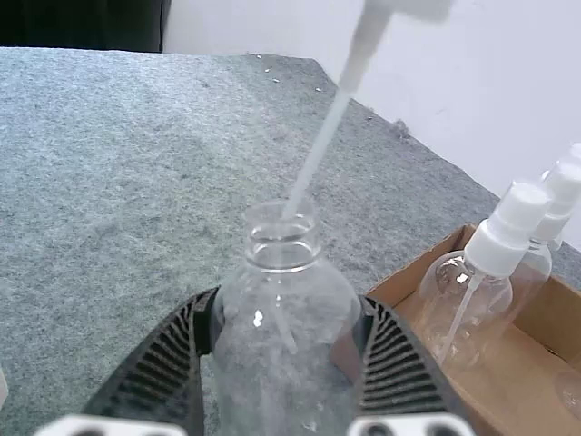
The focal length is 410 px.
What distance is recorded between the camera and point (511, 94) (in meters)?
0.45

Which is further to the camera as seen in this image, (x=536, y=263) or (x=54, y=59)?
(x=54, y=59)

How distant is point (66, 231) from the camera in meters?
0.28

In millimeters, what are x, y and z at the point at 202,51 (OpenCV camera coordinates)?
(-227, -395, 971)

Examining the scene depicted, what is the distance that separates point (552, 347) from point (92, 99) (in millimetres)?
472

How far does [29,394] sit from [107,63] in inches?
16.84

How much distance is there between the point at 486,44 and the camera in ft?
1.52

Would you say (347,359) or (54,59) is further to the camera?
(54,59)

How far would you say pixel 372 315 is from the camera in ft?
0.40

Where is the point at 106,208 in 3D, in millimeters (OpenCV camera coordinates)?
(-143, -8, 304)

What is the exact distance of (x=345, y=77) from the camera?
0.64m

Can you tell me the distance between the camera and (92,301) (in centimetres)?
24.2

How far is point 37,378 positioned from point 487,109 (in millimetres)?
490

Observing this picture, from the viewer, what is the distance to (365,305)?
0.13 m

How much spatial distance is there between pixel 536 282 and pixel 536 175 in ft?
0.87

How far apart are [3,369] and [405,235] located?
0.31 meters

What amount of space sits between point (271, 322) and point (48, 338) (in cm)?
16.0

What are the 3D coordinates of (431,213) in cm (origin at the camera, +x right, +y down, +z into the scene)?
(13.5, -0.5, 41.9)

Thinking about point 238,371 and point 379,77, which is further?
point 379,77

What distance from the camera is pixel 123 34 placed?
1.03 meters

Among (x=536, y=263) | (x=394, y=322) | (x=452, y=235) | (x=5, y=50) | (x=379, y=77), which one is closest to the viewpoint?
(x=394, y=322)

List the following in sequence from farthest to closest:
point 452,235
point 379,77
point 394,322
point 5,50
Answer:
1. point 379,77
2. point 5,50
3. point 452,235
4. point 394,322

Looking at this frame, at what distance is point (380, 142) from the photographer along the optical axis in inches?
20.75
